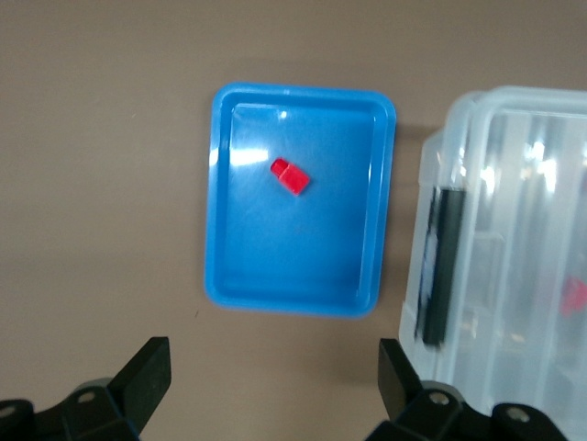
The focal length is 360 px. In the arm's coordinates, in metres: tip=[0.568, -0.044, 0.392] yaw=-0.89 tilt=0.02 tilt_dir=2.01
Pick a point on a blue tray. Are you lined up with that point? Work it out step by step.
Blue tray: at (286, 252)
Spot straight below the gripper: (294, 242)
Error right in the picture: about -0.013 m
Error up in the picture: about -0.014 m
Picture right, in the arm's axes = (cos(yaw), sin(yaw)) = (cos(-0.89), sin(-0.89)) = (0.629, -0.777)
Picture up, in the arm's axes = (-sin(yaw), cos(yaw)) = (0.777, 0.629)
Move = error right * picture right + error up * picture up = -0.013 * (0.629, -0.777) + (-0.014) * (0.777, 0.629) = (-0.019, 0.001) m
Target = tip + move = (0.568, -0.044) + (-0.019, 0.001) = (0.549, -0.043) m
Distance to move = sqrt((-0.019)^2 + 0.001^2) = 0.019 m
Lined up (within 0.02 m)? 0.019 < 0.02, so yes
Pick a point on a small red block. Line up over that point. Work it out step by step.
Small red block: at (294, 179)
Spot straight below the gripper: (294, 242)
Error right in the picture: about 0.004 m
Error up in the picture: about 0.097 m
Picture right, in the arm's axes = (cos(yaw), sin(yaw)) = (cos(-0.89), sin(-0.89)) = (0.629, -0.777)
Picture up, in the arm's axes = (-sin(yaw), cos(yaw)) = (0.777, 0.629)
Move = error right * picture right + error up * picture up = 0.004 * (0.629, -0.777) + 0.097 * (0.777, 0.629) = (0.078, 0.058) m
Target = tip + move = (0.568, -0.044) + (0.078, 0.058) = (0.646, 0.014) m
Distance to move = sqrt(0.078^2 + 0.058^2) = 0.097 m
Lined up before the move (within 0.02 m)? 0.097 >= 0.02, so no
